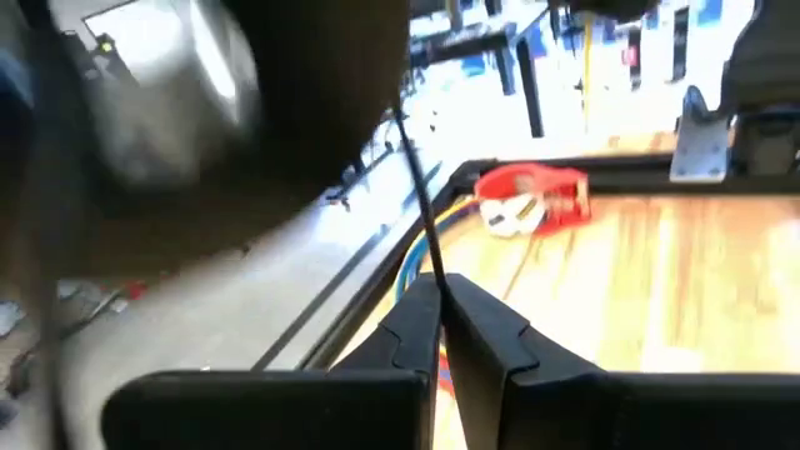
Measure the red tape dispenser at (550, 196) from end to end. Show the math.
Real span ~ 12.3 cm
Edges: (480, 203), (588, 193)
Span in pixels = sqrt((588 - 480)**2 + (203 - 193)**2) = 108 px
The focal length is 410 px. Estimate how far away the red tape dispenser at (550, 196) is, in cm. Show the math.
Depth = focal length * real span / span in pixels = 410 * 12.3 / 108 = 46.7 cm
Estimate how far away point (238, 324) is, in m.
1.970
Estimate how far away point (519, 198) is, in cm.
47.1
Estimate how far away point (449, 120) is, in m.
3.396
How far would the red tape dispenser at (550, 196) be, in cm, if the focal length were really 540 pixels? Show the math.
Depth = focal length * real span / span in pixels = 540 * 12.3 / 108 = 61.5 cm
